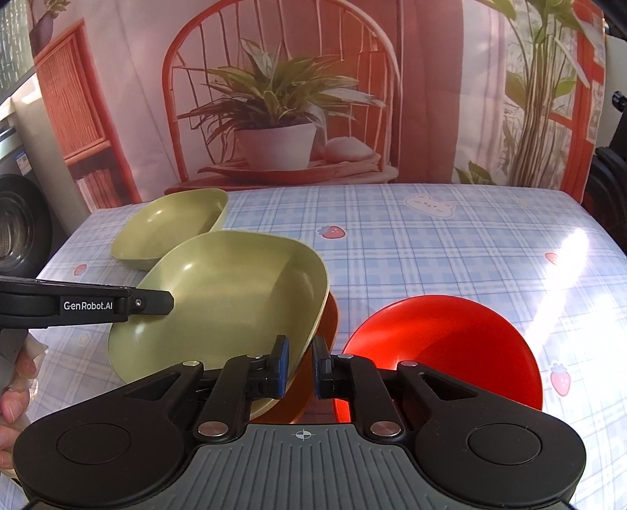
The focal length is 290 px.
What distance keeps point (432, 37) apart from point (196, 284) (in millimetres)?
491

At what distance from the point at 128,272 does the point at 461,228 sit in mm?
403

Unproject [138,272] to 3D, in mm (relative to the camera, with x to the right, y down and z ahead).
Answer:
(-193, -2, 316)

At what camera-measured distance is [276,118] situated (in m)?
0.448

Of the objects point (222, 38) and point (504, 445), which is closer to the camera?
point (504, 445)

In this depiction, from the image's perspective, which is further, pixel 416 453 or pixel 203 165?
pixel 203 165

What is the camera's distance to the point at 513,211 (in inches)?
12.61

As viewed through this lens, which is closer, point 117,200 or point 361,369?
point 361,369

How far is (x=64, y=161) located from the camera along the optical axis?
0.498 meters

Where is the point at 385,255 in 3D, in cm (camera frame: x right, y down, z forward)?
(8.6, -1.8, 28.6)

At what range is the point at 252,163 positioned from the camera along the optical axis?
51.1cm

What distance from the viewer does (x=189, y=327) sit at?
189 mm

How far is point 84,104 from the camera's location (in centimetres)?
40.3

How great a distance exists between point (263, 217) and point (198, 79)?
0.289m

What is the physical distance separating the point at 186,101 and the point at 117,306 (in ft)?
1.446

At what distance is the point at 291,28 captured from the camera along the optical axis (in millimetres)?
333

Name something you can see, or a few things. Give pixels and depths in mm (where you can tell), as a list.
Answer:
- red bowl [443,345]: 174 mm
- orange bowl [327,325]

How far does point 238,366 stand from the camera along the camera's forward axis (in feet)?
0.292
